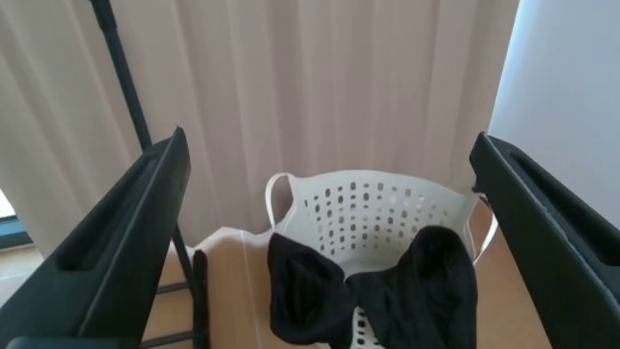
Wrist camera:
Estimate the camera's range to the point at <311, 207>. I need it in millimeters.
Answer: Approximately 995 mm
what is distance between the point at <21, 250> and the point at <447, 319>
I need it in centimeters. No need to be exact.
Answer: Approximately 136 cm
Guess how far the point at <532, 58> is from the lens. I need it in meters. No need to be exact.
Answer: Approximately 1.06 m
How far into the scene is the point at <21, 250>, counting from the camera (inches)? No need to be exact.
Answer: Approximately 51 in
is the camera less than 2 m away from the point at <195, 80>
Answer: Yes
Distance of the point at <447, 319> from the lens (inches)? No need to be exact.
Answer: Approximately 26 in
